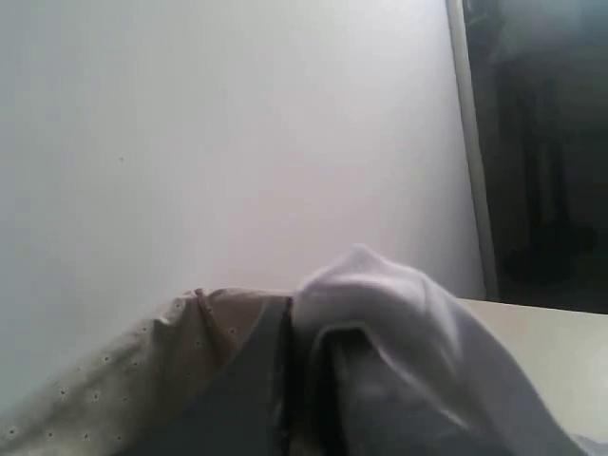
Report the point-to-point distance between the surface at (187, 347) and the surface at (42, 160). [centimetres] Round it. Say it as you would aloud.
Twenty-four centimetres.
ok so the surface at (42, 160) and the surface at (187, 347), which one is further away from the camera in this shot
The surface at (187, 347).
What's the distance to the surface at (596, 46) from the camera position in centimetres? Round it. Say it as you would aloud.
Two hundred nineteen centimetres.
